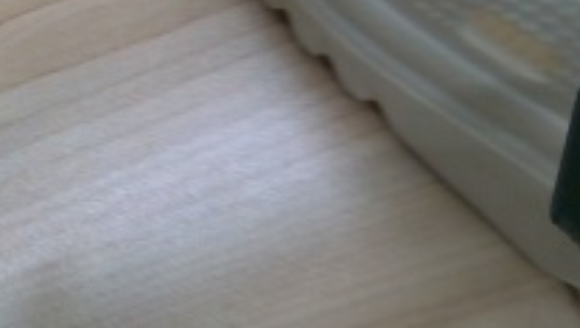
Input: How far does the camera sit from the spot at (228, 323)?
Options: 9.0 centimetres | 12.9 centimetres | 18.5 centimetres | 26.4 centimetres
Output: 12.9 centimetres
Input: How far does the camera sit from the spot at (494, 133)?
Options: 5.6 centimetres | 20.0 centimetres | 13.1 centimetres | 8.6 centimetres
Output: 13.1 centimetres
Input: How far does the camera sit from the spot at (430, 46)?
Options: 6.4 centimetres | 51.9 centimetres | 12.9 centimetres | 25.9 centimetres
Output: 12.9 centimetres
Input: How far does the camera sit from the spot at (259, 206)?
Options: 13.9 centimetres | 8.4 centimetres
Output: 13.9 centimetres
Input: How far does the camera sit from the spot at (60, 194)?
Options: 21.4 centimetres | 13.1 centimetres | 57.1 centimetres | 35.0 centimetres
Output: 13.1 centimetres
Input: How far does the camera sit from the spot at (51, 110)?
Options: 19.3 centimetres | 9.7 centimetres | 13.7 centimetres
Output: 13.7 centimetres
